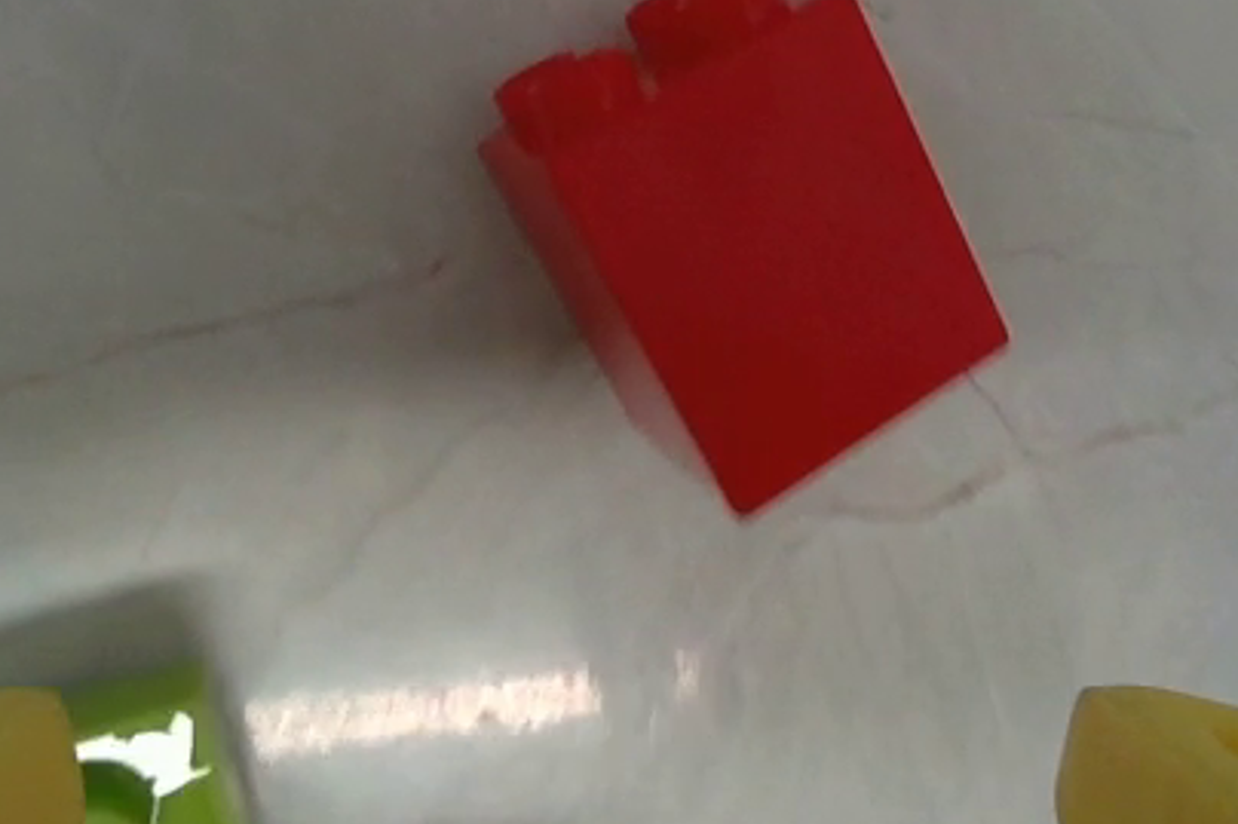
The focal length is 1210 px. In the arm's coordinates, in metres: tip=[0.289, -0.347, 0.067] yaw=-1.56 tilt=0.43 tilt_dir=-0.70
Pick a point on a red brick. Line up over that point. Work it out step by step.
Red brick: pixel (746, 249)
Spot straight below the gripper: (448, 554)
Gap right in the image: about 0.020 m
Gap up in the image: about 0.038 m
Image right, in the arm's axes = (cos(yaw), sin(yaw)) = (cos(-1.56), sin(-1.56)) = (0.011, -1.000)
Image up, in the arm's axes = (-sin(yaw), cos(yaw)) = (1.000, 0.011)
Move = gap right * image right + gap up * image up = 0.020 * (0.011, -1.000) + 0.038 * (1.000, 0.011) = (0.038, -0.020) m
Goal = tip + move = (0.289, -0.347) + (0.038, -0.020) = (0.327, -0.367) m
Distance to move = sqrt(0.038^2 + (-0.020)^2) = 0.043 m
Lined up to begin with (within 0.02 m)? 0.043 >= 0.02, so no
